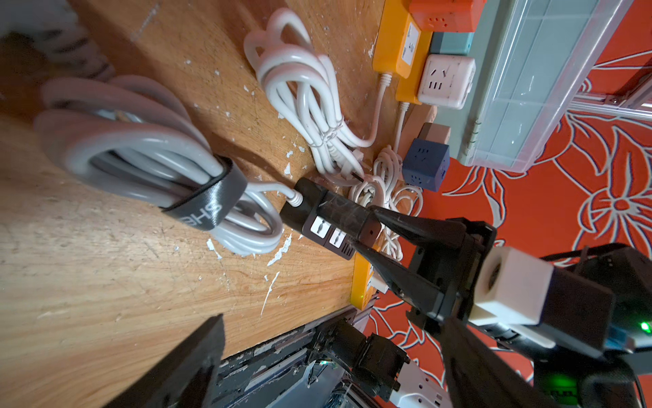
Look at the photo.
- closest to lens, pixel (265, 44) or pixel (124, 106): pixel (124, 106)
- front-most of pixel (592, 222), pixel (118, 358): pixel (118, 358)
- farther from camera (pixel (95, 244) vs pixel (594, 243)): pixel (594, 243)
- pixel (592, 222)–pixel (124, 106) distance (mm): 880
- camera range to pixel (317, 80) (mm): 128
